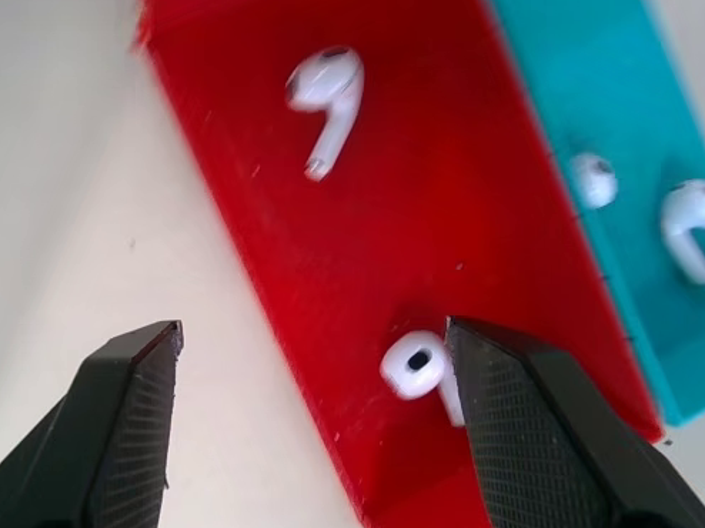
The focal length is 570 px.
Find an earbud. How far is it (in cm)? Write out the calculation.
Position in the image: (326, 84)
Edge pixels: (317, 53), (341, 149)
Size in the image = sqrt((341 - 317)**2 + (149 - 53)**2) = 99 px
Physical size ~ 3.2 cm
Distance = focal length * physical size / size in the image = 570 * 3.2 / 99 = 18.4 cm
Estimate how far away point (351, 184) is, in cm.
20.2
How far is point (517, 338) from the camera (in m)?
0.083
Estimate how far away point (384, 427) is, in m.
0.199
